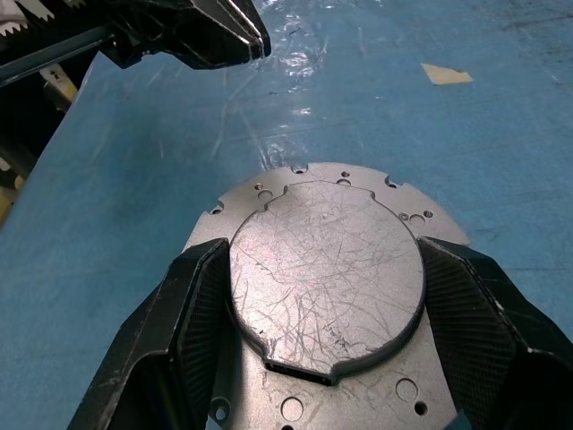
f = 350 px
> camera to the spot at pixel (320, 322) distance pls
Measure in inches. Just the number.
3.3
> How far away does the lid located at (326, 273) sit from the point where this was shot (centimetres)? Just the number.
9.3
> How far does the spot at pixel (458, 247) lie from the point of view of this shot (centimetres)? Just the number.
8.9
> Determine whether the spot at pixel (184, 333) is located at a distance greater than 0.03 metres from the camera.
Yes.
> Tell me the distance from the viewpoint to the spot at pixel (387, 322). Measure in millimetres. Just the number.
83
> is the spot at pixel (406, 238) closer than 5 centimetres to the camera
No.
